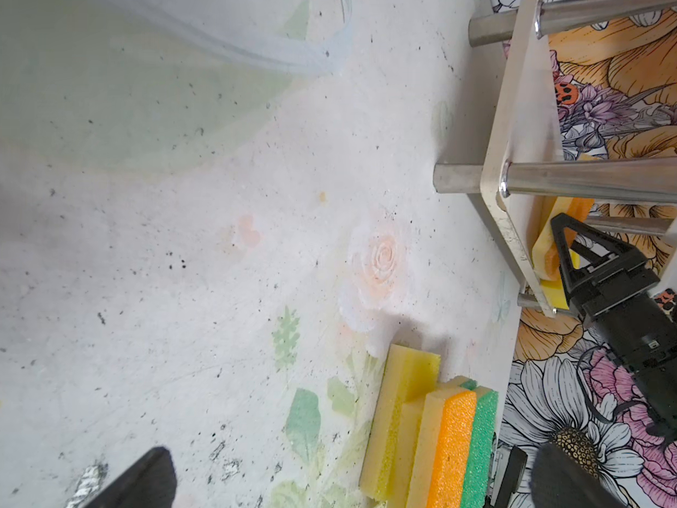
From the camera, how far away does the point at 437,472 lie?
25.3 cm

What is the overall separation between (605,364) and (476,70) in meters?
0.619

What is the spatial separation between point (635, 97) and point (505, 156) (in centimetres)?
42.3

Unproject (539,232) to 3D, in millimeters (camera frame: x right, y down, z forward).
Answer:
(251, -25, 445)

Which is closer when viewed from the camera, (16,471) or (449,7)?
(16,471)

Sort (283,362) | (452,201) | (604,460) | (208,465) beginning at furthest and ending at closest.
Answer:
(604,460), (452,201), (283,362), (208,465)

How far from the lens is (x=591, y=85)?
54.7cm

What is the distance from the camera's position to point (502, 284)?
1.931 feet

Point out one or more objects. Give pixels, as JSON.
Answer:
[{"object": "clear container", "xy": [241, 29]}]

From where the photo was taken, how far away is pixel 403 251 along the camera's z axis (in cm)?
31.7

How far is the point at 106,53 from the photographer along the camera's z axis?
0.134 metres

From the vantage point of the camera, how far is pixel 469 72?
15.35 inches

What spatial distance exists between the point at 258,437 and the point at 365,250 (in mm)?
134

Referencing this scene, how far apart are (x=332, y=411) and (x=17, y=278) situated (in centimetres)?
19.3

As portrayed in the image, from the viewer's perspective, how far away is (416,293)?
34.4cm

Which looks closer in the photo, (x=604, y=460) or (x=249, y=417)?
(x=249, y=417)

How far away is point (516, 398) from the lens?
761mm

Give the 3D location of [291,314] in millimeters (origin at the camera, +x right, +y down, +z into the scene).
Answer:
(-27, 33, 217)
